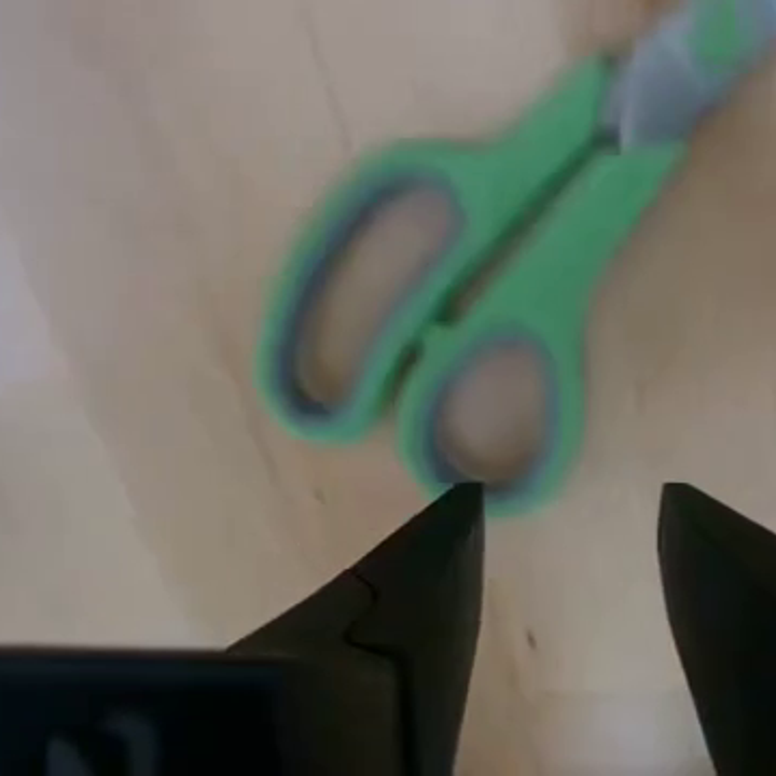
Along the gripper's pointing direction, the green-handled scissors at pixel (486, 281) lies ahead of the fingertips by 2.0 inches.
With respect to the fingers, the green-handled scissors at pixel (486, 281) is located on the left.
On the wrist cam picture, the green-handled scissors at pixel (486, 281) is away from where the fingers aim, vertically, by 1.1 inches up.
